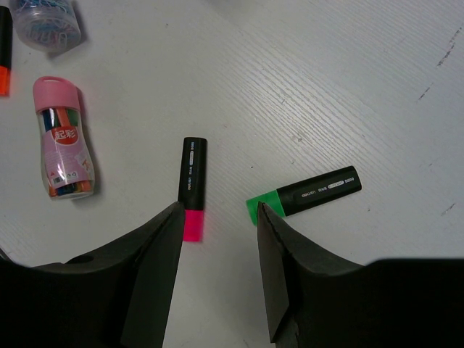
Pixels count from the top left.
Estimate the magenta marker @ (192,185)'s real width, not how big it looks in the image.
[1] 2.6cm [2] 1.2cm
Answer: [1]
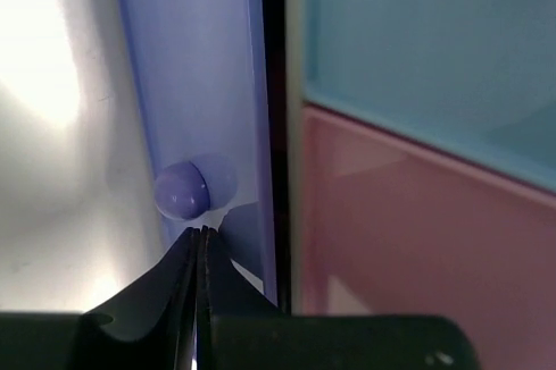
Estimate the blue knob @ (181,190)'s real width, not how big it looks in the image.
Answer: 1.8cm
